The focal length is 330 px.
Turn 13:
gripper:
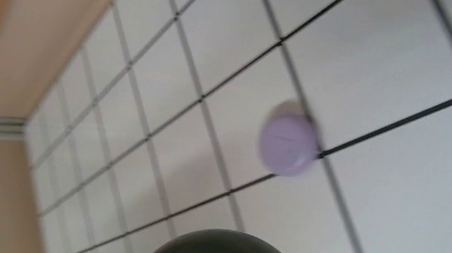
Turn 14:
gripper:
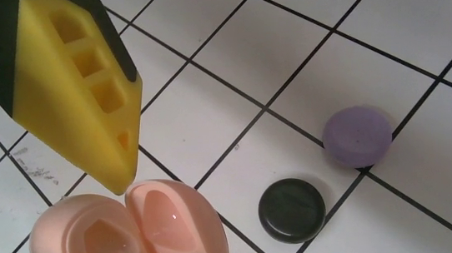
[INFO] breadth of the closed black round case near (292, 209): 5 cm.
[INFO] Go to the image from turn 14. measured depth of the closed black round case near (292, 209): 24 cm.
